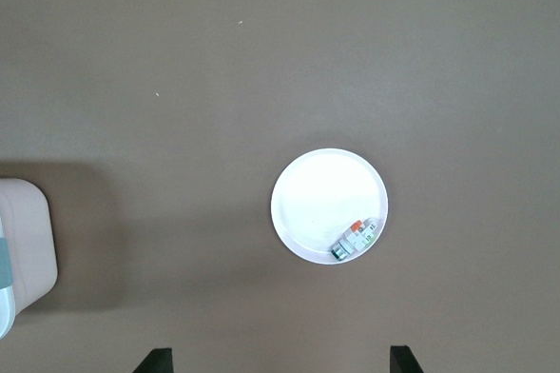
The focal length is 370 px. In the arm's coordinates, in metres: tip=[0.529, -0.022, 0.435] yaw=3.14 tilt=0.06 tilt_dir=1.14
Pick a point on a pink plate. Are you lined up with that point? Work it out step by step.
Pink plate: pixel (318, 204)
Going straight down, the gripper lands at: (304, 208)
Gap right in the picture ≈ 0.024 m
Gap up in the picture ≈ 0.007 m
Picture right, in the arm's axes = (cos(yaw), sin(yaw)) = (cos(3.14), sin(3.14)) = (-1.000, 0.002)
Picture up, in the arm's axes = (-sin(yaw), cos(yaw)) = (-0.002, -1.000)
Move = gap right * picture right + gap up * picture up = 0.024 * (-1.000, 0.002) + 0.007 * (-0.002, -1.000) = (-0.024, -0.007) m
Goal = tip + move = (0.529, -0.022) + (-0.024, -0.007) = (0.505, -0.029) m
Length of the move = sqrt((-0.024)^2 + (-0.007)^2) = 0.025 m
Lined up (within 0.02 m)? 0.025 >= 0.02, so no
